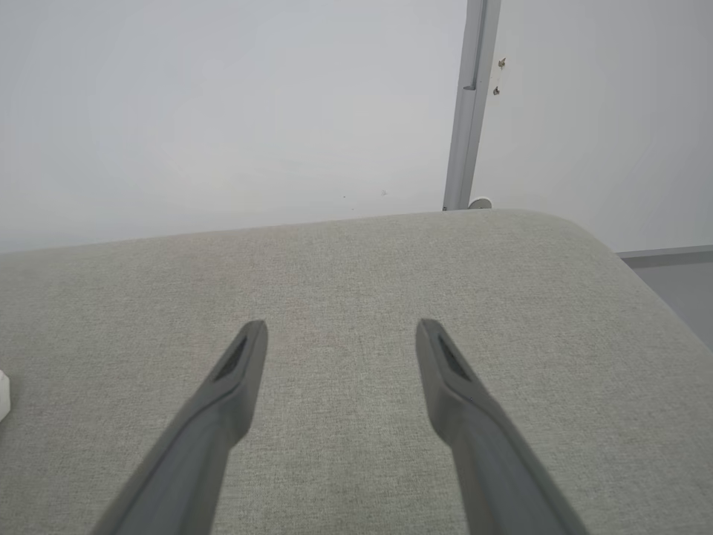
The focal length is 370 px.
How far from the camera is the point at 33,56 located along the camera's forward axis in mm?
420

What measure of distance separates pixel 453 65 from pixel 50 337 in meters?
0.564

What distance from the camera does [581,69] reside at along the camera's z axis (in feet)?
1.989

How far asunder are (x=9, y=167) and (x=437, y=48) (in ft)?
2.057

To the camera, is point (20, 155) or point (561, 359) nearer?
point (561, 359)

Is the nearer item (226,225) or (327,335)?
(327,335)

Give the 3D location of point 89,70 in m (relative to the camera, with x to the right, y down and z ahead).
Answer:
(-0.339, -0.250, 0.442)

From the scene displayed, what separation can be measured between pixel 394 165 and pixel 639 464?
0.475 m

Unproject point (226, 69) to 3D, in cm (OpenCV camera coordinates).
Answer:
(-17.0, -25.9, 47.2)

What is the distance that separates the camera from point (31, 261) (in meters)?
0.401

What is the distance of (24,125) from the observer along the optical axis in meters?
0.464

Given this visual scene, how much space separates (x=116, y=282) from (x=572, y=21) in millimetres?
707

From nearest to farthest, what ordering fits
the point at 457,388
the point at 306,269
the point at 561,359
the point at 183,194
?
the point at 457,388 → the point at 561,359 → the point at 306,269 → the point at 183,194

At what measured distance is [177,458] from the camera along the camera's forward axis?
2.59 inches

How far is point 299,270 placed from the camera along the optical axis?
1.203ft

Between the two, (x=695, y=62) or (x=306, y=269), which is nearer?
(x=306, y=269)

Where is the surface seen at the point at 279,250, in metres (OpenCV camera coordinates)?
(-0.083, -0.018, 0.397)

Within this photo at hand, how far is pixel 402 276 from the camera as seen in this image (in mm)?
360

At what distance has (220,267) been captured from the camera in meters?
0.371

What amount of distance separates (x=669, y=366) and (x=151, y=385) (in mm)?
384

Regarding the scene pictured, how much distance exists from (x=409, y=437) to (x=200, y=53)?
0.494 metres

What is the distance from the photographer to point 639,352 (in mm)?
295

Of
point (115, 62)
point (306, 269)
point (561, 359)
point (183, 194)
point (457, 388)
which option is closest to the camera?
point (457, 388)
